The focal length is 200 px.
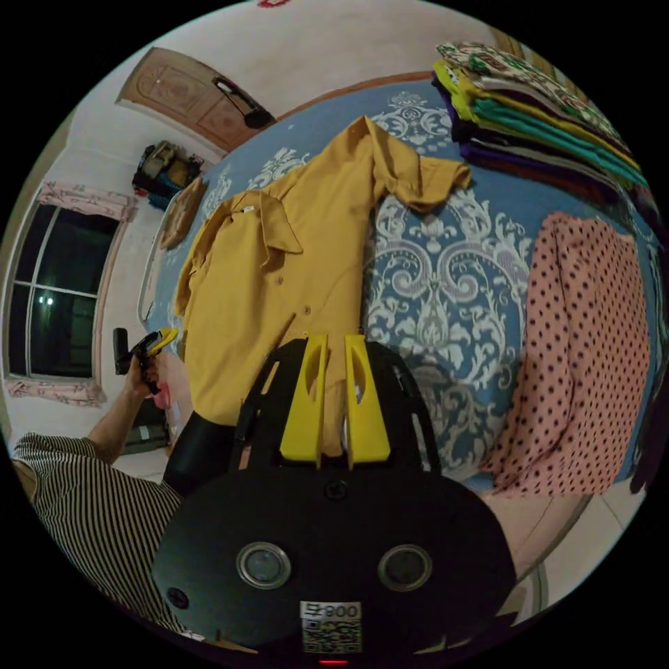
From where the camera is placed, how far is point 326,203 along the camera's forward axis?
36.6 cm

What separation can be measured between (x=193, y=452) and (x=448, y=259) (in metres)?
0.696

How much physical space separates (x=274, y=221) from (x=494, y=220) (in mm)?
470

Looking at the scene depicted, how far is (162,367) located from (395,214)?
4.309m

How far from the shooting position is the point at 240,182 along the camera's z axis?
0.611 m

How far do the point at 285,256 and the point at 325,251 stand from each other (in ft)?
0.364

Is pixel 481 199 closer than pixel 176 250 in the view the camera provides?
Yes

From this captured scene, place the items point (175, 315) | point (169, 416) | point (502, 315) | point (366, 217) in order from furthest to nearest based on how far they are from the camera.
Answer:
point (169, 416)
point (175, 315)
point (366, 217)
point (502, 315)

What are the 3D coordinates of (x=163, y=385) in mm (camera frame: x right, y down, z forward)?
(-3003, 794, 2532)

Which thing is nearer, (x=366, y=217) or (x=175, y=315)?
(x=366, y=217)

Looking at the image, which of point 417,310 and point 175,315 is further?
point 175,315

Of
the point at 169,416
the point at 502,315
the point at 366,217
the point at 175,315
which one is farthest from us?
the point at 169,416

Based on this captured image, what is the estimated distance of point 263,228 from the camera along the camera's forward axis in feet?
1.311

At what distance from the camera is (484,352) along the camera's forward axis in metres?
0.237

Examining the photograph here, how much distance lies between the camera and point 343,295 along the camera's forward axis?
0.329 metres

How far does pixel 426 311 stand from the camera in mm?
282

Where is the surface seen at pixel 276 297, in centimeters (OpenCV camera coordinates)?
(-13.1, -9.1, 40.6)

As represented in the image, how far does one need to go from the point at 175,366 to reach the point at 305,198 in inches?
133.39

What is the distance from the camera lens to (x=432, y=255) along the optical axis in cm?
28.1

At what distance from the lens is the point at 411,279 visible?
0.296 m

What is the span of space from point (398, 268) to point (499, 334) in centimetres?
19.2

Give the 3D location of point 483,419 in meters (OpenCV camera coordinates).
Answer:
(0.216, 0.116, 0.225)

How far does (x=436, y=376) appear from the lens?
0.869 feet
